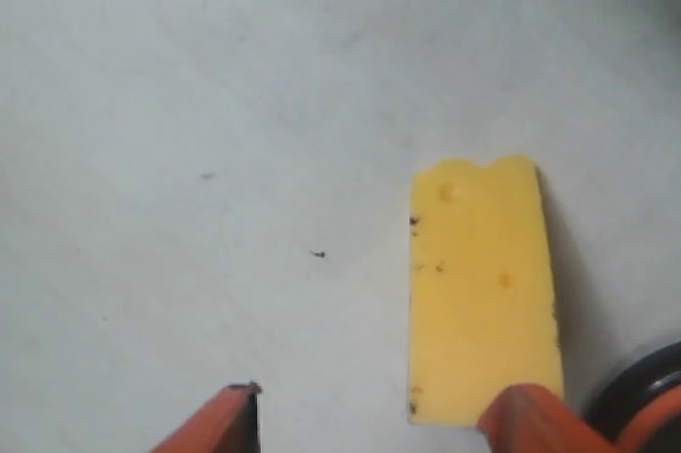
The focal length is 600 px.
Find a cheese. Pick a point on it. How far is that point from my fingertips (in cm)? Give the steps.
Where the fingertips would meet: pixel (385, 427), depth ≈ 12.0 cm
Cheese: pixel (483, 328), depth ≈ 13.4 cm
Ahead = object depth - fingertip depth = 13.4 - 12.0 = 1.4 cm
Right of the fingertips ≈ 2.2 cm
Down from the fingertips ≈ -1.8 cm
Straight-line distance = √(ahead² + right² + down²) = √(1.4² + 2.2² + (-1.8)²) = 3.2 cm
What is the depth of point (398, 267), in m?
0.166
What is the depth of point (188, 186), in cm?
17.0
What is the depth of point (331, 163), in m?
0.162
